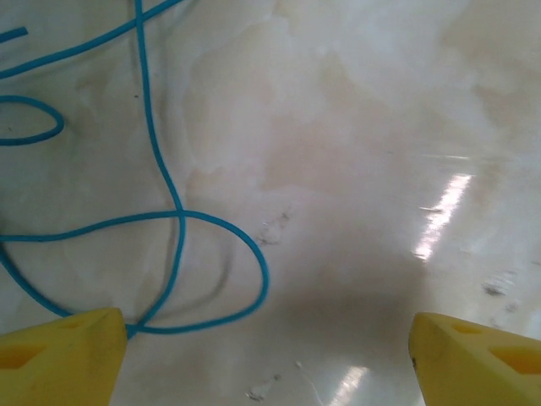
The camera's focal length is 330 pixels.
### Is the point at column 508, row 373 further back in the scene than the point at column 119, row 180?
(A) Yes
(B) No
B

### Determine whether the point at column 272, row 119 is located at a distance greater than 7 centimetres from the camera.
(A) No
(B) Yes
B

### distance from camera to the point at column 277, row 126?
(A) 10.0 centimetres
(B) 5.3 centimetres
A

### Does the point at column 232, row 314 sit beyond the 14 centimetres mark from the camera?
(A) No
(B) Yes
A

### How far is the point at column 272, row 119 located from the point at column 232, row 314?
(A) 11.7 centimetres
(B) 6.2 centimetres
B

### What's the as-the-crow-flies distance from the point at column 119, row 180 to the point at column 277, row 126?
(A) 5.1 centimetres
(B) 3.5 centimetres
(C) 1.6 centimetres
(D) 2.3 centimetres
A

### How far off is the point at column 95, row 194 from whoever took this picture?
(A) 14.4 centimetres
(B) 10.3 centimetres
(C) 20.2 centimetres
B

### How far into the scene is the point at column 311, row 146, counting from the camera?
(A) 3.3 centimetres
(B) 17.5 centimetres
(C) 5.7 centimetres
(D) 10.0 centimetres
D

